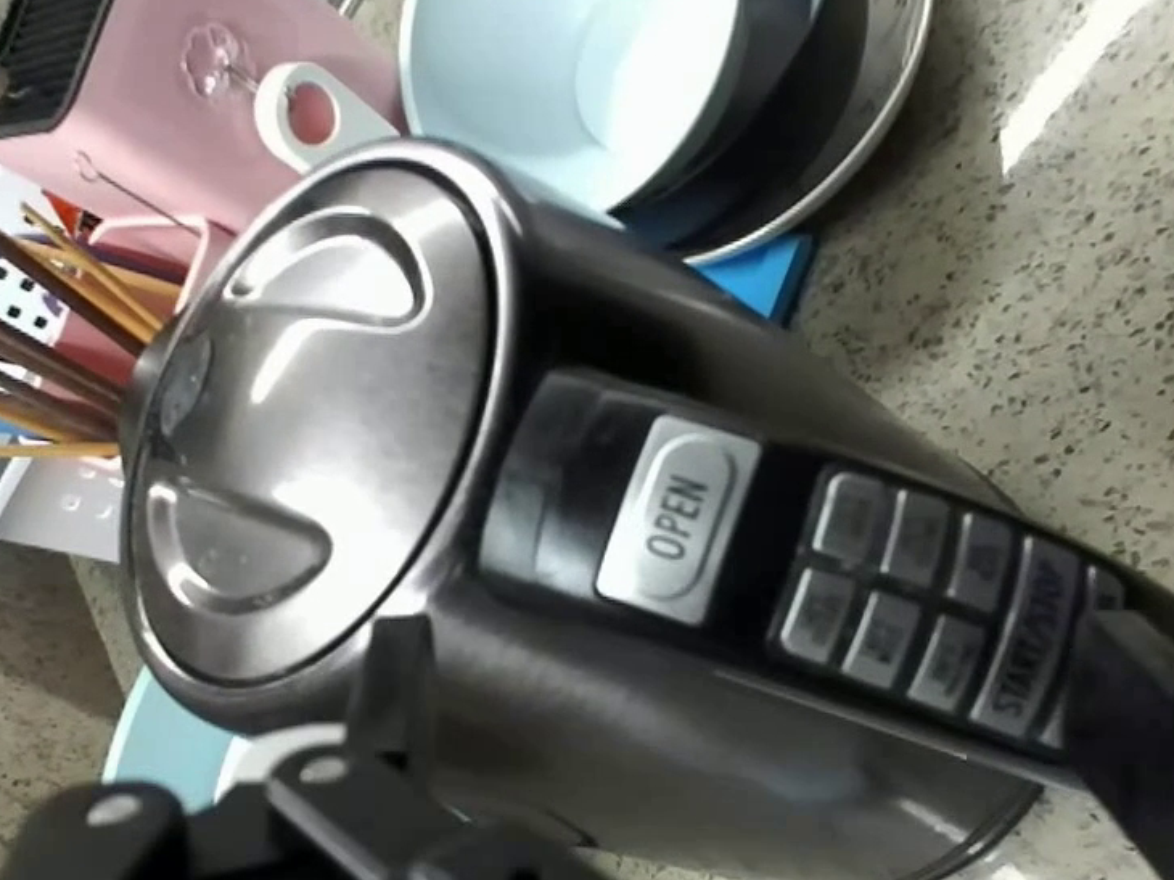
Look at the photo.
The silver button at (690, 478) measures 1.7 cm across.
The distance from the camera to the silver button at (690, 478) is 17.6 cm.
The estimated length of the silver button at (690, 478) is 2.9 cm.
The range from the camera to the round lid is 21.3 cm.
